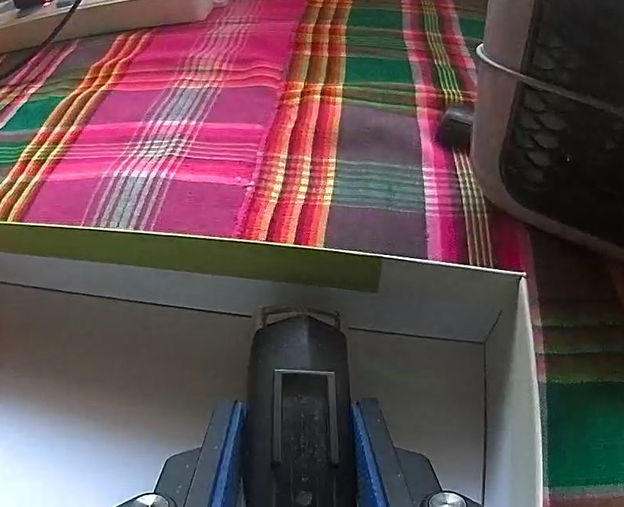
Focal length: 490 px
1. Say the depth of pixel [490, 294]. (Unit: inches)
From where the picture was taken, pixel [490, 294] is about 4.8 in away.
2. How far does pixel [188, 142] sit from pixel [593, 21] in inches?
Straight-line distance, pixel [593, 21] to pixel [188, 142]: 6.7 in.
3. Now find how far pixel [118, 167] is from pixel [490, 294]. (Unit: inches)
Pixel [118, 167] lies at a distance from pixel [490, 294] of about 6.4 in.
4. Which is farther away in this picture, pixel [593, 21] or pixel [20, 314]?
Depth comparison of pixel [593, 21] and pixel [20, 314]: the farther is pixel [20, 314].
